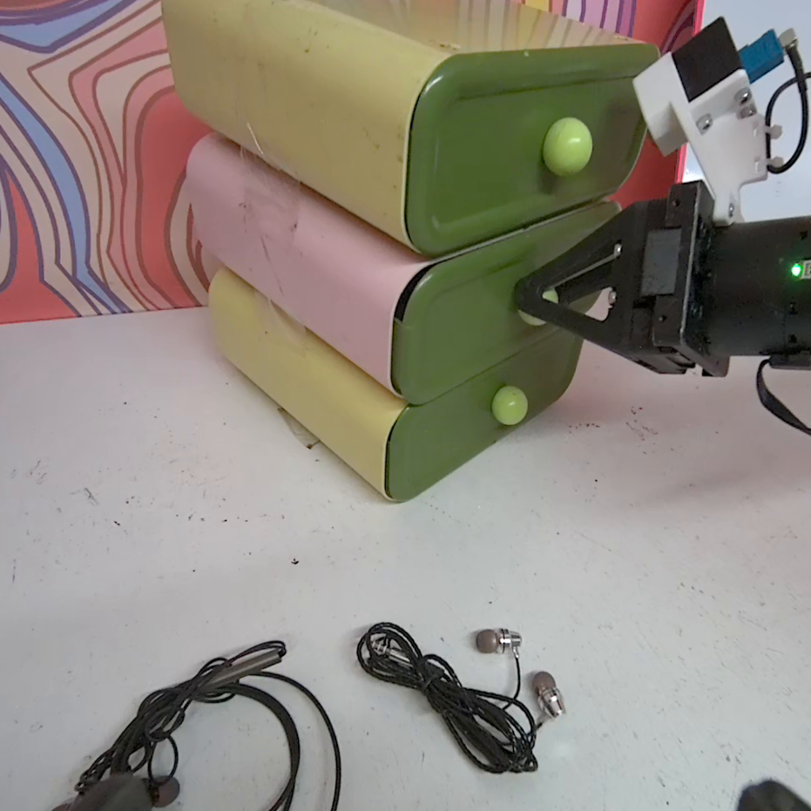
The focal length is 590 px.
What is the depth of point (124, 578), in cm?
31.3
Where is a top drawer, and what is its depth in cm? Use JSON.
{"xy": [427, 97], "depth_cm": 22.3}
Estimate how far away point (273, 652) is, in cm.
27.4
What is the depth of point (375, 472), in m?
0.352
